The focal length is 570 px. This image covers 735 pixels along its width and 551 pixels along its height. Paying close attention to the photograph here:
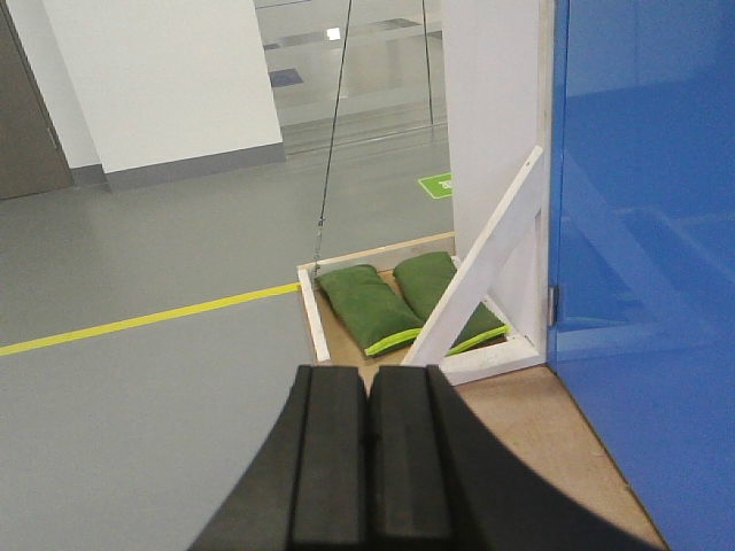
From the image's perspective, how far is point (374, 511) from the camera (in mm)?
77

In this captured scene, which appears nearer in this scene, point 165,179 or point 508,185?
point 508,185

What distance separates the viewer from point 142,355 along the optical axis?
1.729 meters

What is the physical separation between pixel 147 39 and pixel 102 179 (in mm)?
902

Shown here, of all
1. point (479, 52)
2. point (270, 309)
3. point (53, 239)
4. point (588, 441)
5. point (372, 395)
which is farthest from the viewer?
point (53, 239)

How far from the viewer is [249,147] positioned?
3.149m

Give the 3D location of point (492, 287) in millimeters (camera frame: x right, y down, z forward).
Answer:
(358, 80, 1610)

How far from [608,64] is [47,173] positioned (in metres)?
3.209

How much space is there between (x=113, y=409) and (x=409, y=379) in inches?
63.65

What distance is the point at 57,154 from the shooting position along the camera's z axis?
321.5 centimetres

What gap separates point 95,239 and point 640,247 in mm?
2358

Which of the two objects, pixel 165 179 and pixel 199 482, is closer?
pixel 199 482

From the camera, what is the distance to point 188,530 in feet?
3.833

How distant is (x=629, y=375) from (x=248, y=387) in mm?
943

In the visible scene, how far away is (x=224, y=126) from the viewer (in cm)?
307.7

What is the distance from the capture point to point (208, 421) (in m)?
1.432

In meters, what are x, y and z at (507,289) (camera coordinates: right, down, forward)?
(0.375, 0.081, 1.510)

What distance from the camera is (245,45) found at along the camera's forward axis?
2916 millimetres

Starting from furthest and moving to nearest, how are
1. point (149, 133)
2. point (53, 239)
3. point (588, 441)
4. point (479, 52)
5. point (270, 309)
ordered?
point (149, 133) → point (53, 239) → point (270, 309) → point (479, 52) → point (588, 441)

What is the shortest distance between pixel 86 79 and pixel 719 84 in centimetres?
291.9

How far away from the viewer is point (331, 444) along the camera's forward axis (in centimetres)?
8.9

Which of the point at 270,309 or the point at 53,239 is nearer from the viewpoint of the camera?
the point at 270,309

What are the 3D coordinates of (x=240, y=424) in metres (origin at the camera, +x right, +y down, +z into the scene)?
(-0.307, 0.407, 1.412)
